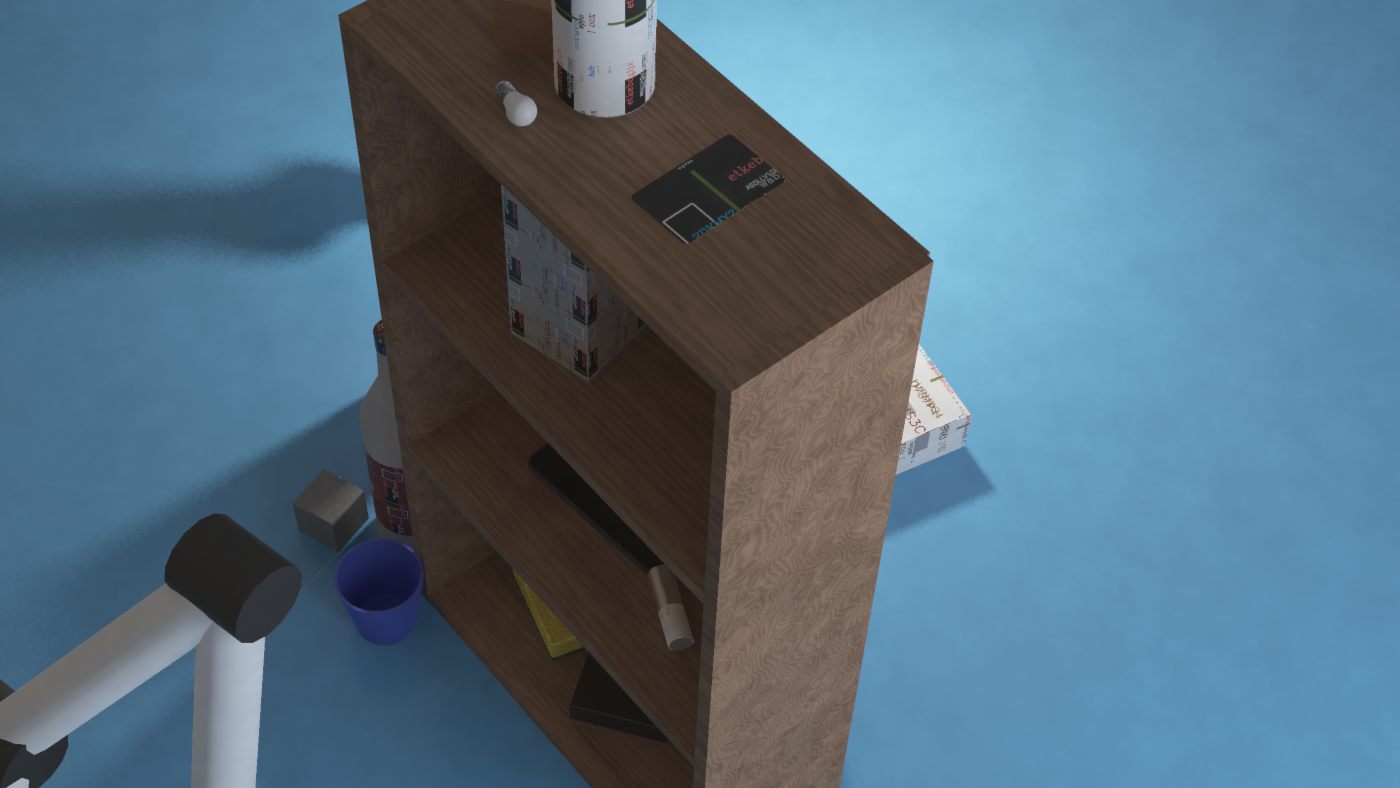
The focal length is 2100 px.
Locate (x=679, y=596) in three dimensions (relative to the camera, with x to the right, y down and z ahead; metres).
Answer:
(-0.016, 0.163, 1.688)

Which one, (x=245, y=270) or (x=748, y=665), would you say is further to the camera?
(x=245, y=270)

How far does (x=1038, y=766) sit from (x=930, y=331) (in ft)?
1.677

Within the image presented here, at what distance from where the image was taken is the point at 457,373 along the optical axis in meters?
1.770

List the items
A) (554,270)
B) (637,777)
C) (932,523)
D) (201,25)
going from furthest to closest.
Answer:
(201,25) → (932,523) → (637,777) → (554,270)

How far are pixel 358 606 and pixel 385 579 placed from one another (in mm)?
35

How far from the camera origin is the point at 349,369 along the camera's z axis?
7.083 feet

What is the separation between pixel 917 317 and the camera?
133.5 cm

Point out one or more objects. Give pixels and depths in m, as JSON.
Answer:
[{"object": "block", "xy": [331, 510], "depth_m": 1.994}, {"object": "card", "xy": [707, 189], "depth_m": 1.328}]

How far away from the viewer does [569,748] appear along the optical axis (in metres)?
1.887

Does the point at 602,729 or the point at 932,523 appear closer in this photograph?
the point at 602,729

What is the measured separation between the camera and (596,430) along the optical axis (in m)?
1.509

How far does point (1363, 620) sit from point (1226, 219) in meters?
0.518

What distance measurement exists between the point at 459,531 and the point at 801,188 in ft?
2.368

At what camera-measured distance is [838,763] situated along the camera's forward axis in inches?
71.40

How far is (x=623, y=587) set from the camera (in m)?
1.711

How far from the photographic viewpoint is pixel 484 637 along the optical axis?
1.955 m

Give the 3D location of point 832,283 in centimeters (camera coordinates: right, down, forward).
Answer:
(8.1, -6.8, 128.5)
